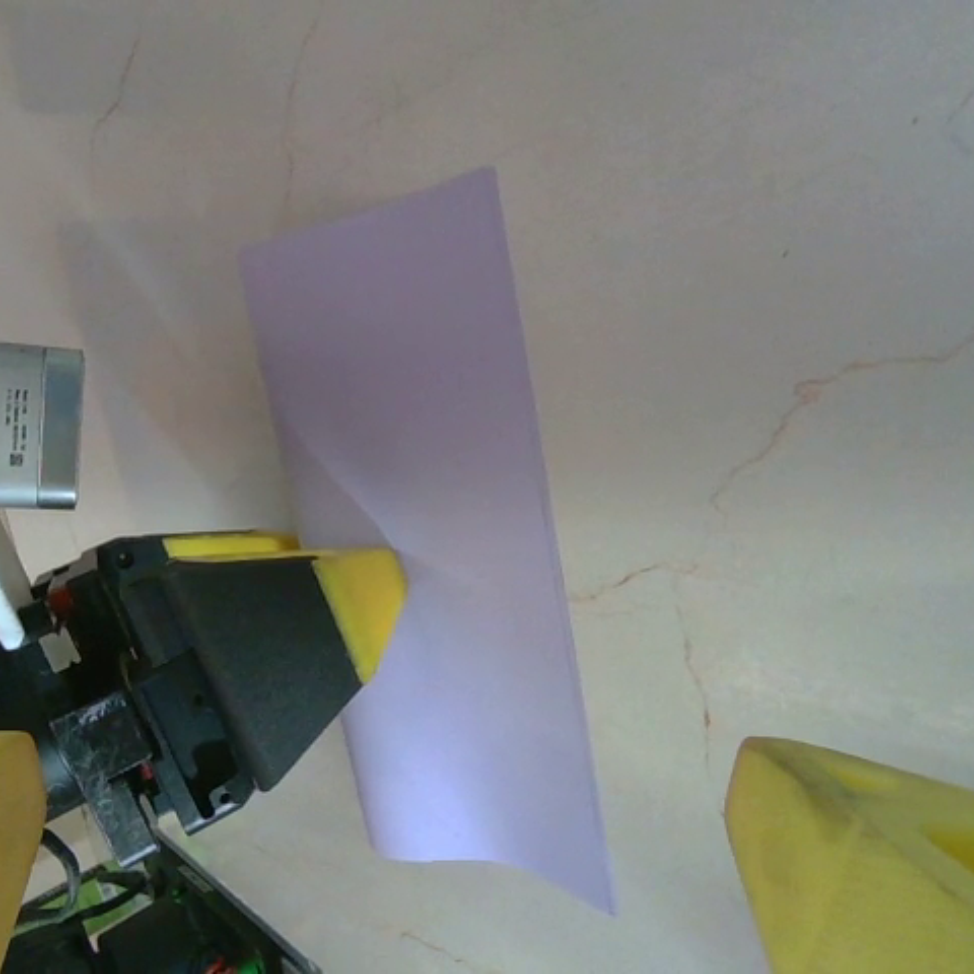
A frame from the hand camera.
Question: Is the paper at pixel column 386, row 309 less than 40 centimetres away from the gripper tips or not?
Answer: yes

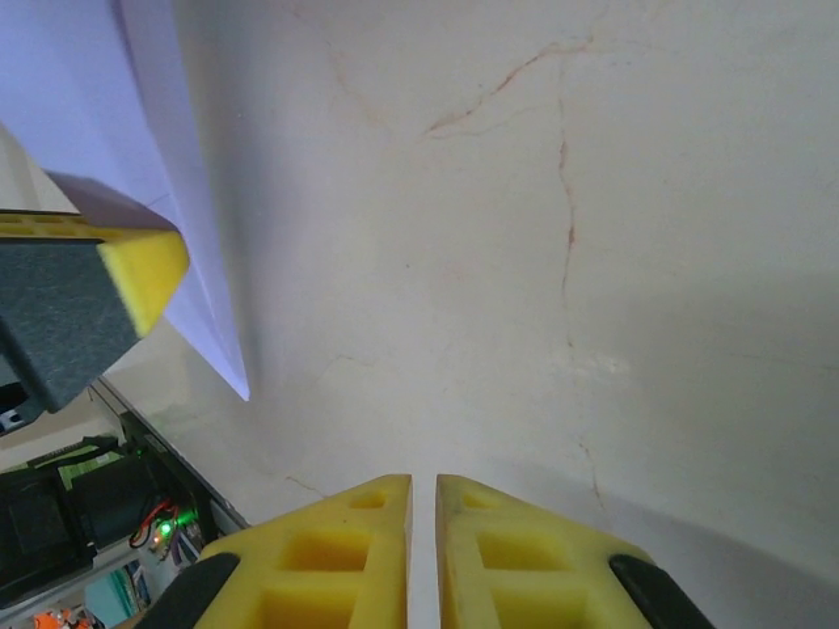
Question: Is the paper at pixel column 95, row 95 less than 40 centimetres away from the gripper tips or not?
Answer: yes

